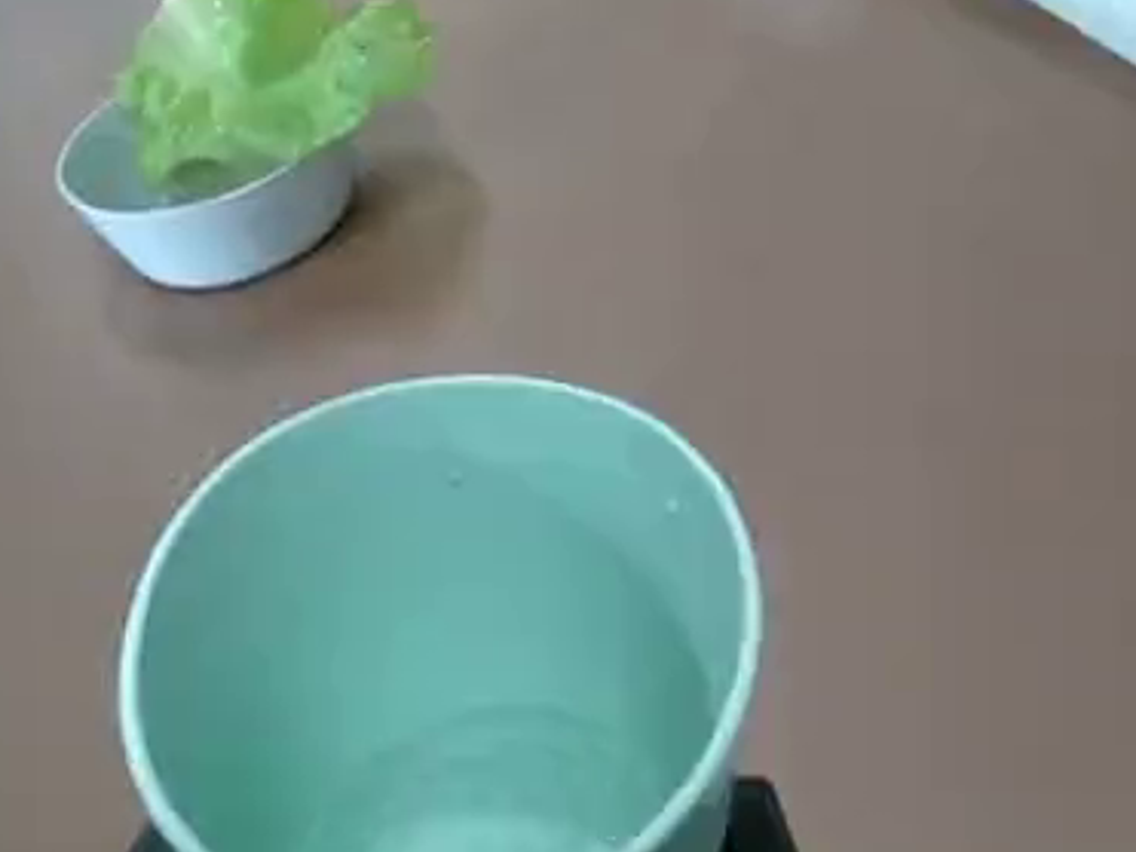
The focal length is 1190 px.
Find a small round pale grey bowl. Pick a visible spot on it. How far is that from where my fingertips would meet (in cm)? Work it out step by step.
Where the fingertips would meet: pixel (481, 816), depth ≈ 15.6 cm
Small round pale grey bowl: pixel (225, 240), depth ≈ 44.5 cm
Ahead = object depth − fingertip depth = 44.5 − 15.6 = 28.9 cm
Right of the fingertips ≈ -11.2 cm
Down from the fingertips ≈ -11.5 cm
Total distance = √(ahead² + right² + down²) = √(28.9² + (-11.2)² + (-11.5)²) = 33.1 cm
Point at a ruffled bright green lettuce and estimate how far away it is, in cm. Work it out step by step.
Location: (246, 75)
Opposite edges: (128, 109), (420, 16)
Size in pixels = √((420 − 128)² + (109 − 16)²) = 306 px
Physical size ≈ 13.2 cm
Distance = focal length × physical size / size in pixels = 1190 × 13.2 / 306 = 51.3 cm
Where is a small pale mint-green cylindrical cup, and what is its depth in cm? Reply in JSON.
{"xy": [442, 654], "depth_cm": 16.8}
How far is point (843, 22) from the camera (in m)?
0.527
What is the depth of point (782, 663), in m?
0.306
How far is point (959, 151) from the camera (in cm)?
44.5
